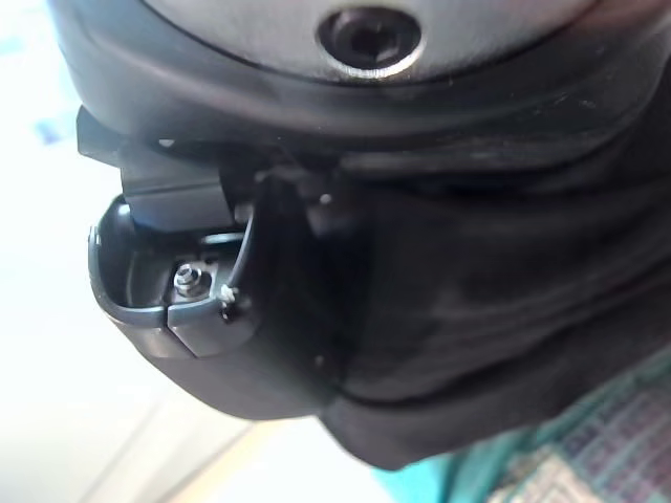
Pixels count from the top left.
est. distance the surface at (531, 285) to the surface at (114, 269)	4.2 in
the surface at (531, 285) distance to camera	3.6 in
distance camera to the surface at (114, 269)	2.8 in
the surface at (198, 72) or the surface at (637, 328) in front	the surface at (198, 72)
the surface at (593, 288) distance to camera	3.8 in
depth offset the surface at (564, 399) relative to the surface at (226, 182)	2.2 in
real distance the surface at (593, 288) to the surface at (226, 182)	4.3 in
